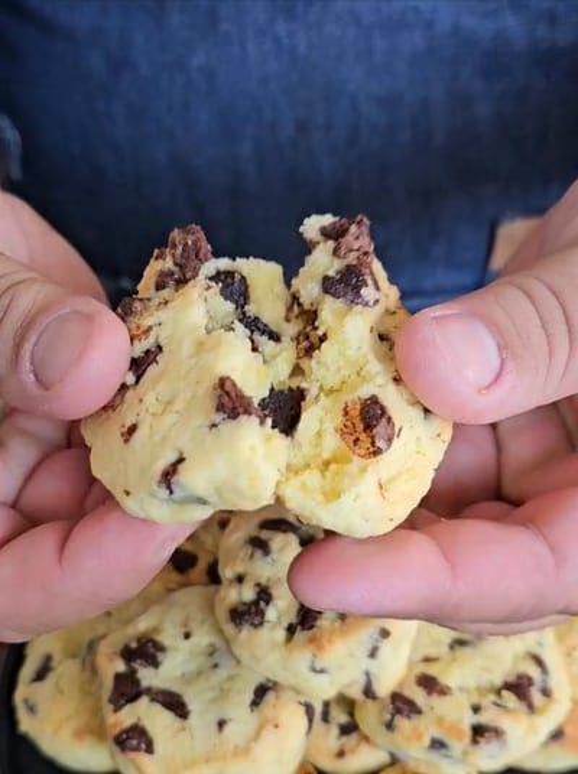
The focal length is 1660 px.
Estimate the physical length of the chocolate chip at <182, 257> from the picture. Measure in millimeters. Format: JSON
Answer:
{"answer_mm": 15}
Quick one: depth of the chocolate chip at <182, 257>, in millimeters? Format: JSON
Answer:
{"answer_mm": 351}
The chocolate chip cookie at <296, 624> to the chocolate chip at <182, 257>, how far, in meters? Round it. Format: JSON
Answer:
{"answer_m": 0.10}
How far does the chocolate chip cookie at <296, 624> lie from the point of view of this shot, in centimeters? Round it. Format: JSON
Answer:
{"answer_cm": 39}
